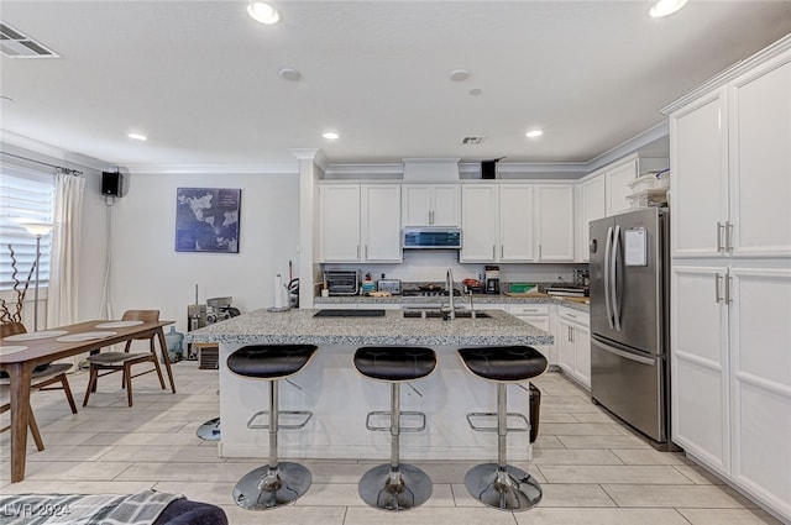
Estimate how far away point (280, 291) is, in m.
2.906
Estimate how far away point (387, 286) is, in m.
4.535
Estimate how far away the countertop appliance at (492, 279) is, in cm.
465.6
